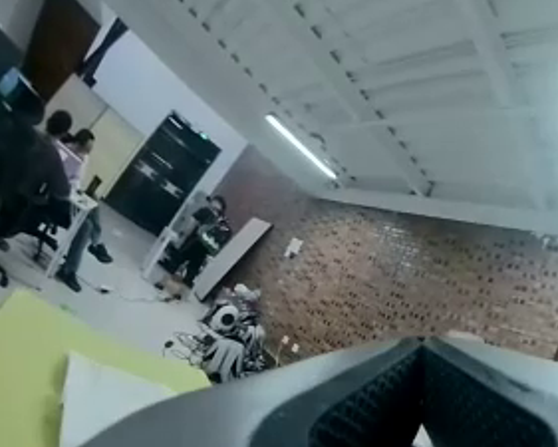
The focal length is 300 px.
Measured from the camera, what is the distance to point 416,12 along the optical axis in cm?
154.9

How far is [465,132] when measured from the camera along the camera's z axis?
86.42 inches

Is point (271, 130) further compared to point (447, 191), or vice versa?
point (271, 130)

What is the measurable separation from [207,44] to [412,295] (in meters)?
3.777

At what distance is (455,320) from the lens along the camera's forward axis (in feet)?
7.736

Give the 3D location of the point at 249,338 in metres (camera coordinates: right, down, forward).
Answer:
(-0.425, 1.437, 3.957)

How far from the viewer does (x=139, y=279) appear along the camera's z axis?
178.51 inches

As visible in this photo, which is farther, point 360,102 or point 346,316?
point 346,316

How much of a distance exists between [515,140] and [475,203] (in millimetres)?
1258

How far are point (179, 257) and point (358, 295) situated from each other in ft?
8.574

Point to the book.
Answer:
[114,390]

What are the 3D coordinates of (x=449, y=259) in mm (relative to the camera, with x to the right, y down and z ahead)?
(1677, 409, 2709)

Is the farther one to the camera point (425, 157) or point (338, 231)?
point (338, 231)

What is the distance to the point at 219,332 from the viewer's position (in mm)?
4224

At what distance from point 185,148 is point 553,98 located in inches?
363.43

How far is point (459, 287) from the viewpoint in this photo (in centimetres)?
247.6

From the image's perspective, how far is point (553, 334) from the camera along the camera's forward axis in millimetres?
1603

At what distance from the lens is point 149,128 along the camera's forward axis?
8569mm
